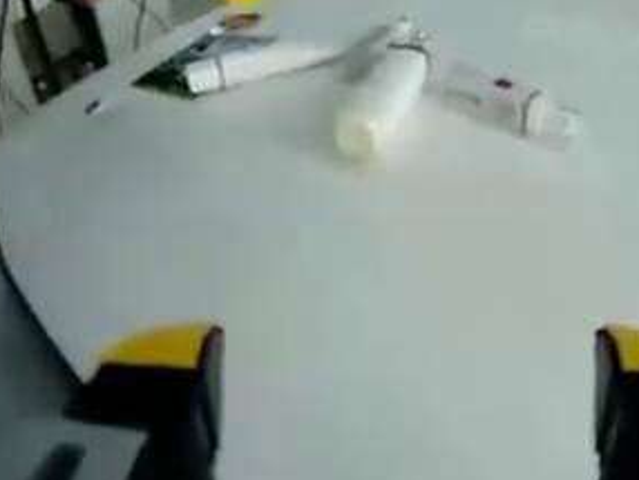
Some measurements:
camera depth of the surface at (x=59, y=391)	9 inches.
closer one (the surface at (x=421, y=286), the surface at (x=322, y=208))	The surface at (x=421, y=286).
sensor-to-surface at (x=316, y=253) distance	11 inches.
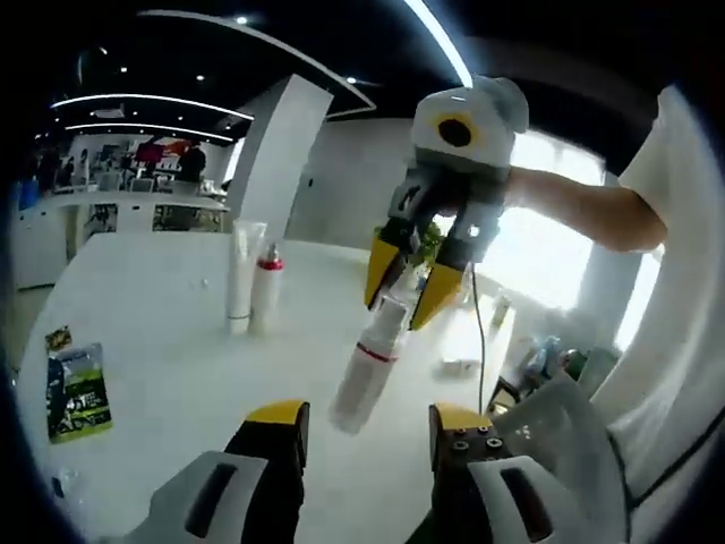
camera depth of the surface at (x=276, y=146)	86 inches.
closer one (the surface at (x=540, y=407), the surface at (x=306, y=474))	The surface at (x=306, y=474).
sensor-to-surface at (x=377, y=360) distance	6 inches.
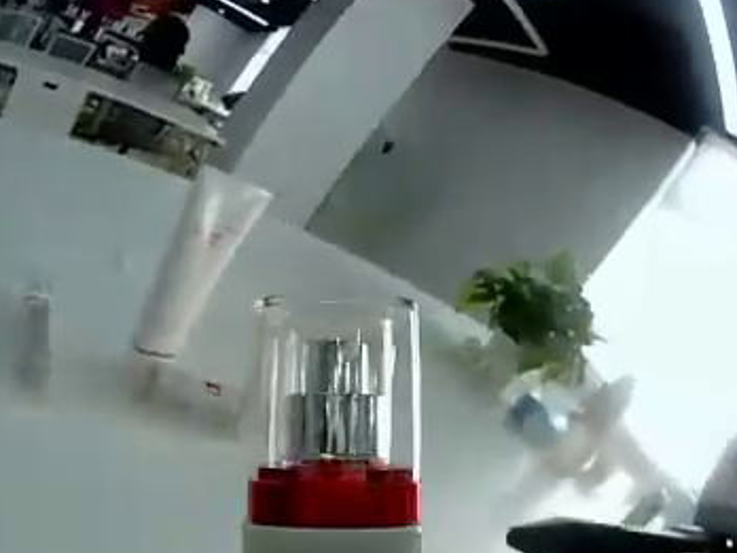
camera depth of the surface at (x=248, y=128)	103 inches.
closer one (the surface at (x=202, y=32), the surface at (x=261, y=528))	The surface at (x=261, y=528).
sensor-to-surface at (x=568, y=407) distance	37 inches.
